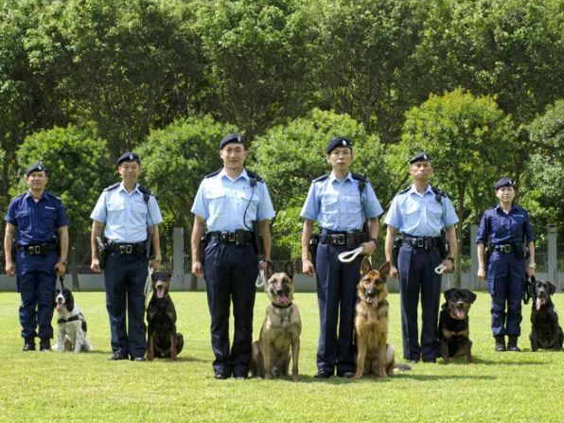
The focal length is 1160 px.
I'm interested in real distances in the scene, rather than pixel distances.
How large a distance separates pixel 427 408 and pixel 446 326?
4.05 m

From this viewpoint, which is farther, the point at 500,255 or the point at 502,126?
the point at 502,126

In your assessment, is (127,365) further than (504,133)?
No

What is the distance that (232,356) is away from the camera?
11423 mm

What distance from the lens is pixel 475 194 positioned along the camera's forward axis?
149ft

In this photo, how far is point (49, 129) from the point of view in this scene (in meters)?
51.1

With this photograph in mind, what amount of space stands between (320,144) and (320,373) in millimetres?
33021

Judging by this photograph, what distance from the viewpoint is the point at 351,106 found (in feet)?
169

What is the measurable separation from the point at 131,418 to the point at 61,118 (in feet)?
144

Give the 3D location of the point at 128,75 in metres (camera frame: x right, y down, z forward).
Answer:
(-6.32, -5.60, 47.91)

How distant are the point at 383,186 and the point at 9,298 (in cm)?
1517

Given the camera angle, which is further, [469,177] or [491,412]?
[469,177]

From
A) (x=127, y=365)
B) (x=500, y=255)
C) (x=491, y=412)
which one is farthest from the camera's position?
(x=500, y=255)

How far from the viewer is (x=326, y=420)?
8755 millimetres

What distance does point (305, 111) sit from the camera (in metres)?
50.0

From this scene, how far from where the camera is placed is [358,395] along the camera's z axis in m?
10.1

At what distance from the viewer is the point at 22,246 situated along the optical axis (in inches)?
570

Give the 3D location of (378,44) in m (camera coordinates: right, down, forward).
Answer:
(4.08, -7.04, 48.92)

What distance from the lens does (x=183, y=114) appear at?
170 ft

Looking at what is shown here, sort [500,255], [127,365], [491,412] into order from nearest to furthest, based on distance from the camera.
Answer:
[491,412] → [127,365] → [500,255]

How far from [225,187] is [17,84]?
129 ft

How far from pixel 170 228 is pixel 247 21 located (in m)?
11.5

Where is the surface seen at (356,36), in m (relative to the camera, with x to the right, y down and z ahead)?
(3.14, -7.41, 49.27)
